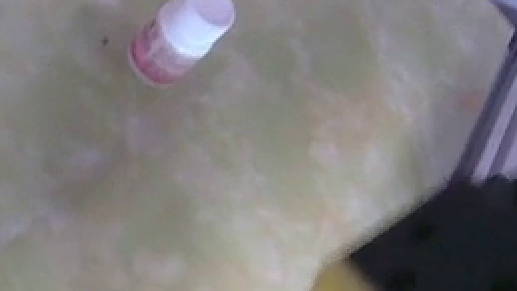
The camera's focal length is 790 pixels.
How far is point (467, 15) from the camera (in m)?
0.592
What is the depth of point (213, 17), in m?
0.341
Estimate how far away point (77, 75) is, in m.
0.351
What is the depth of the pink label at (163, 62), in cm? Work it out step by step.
Actual size ≈ 2.7 cm
Endpoints: (136, 35), (179, 78)
Size in pixels = √((179 − 136)² + (78 − 35)²) = 61 px
Depth = focal length × actual size / size in pixels = 790 × 2.7 / 61 = 35.0 cm
